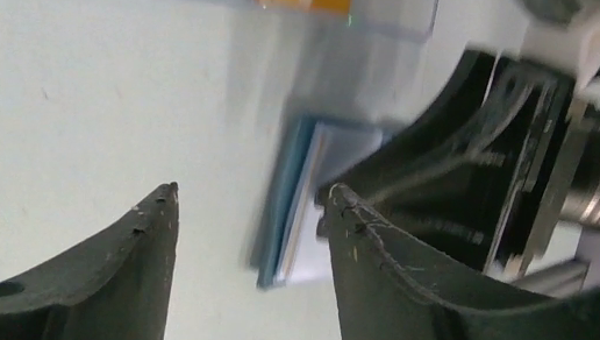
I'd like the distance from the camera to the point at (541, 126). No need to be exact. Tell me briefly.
The camera is 22 cm from the point at (541, 126).
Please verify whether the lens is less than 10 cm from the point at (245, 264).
nope
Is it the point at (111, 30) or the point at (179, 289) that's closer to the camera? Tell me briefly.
Pretty sure it's the point at (111, 30).
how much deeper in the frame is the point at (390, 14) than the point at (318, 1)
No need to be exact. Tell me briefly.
My estimate is 6 cm.
